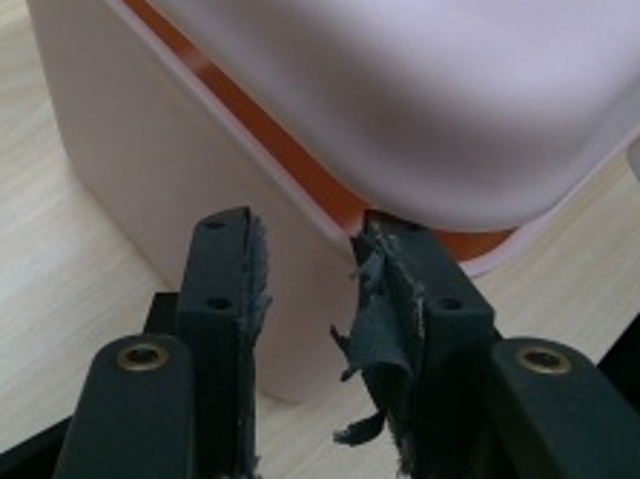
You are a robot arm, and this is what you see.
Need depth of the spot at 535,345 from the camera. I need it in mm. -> about 77 mm
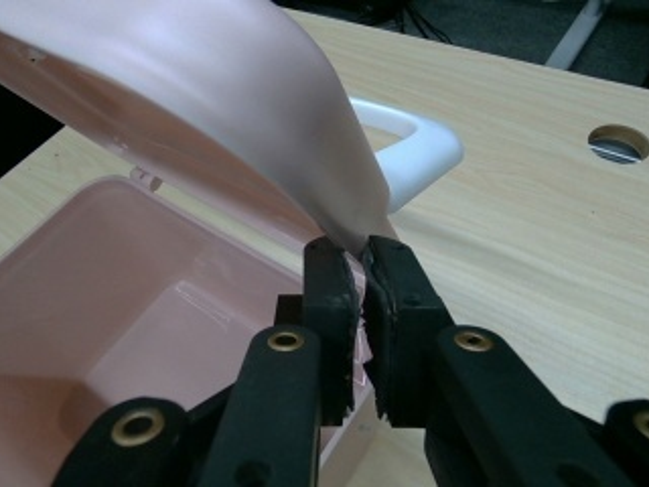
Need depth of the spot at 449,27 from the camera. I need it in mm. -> about 1604 mm
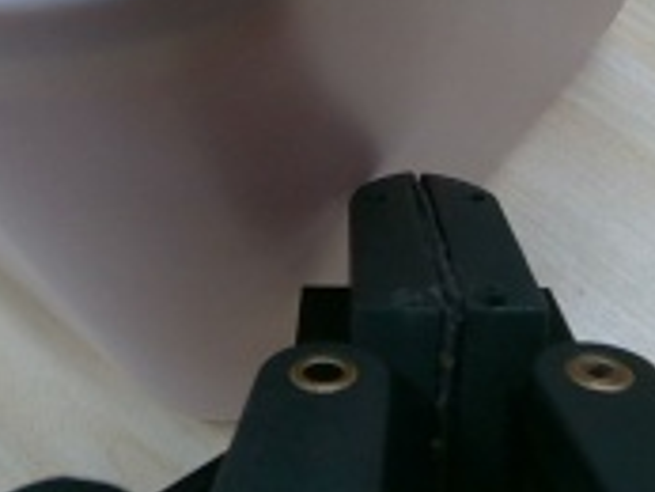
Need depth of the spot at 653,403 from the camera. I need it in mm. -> about 69 mm
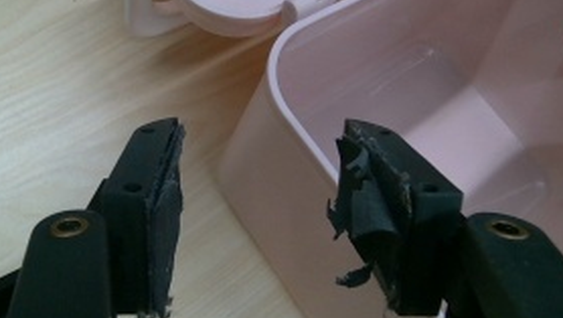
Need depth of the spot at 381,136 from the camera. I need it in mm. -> about 99 mm
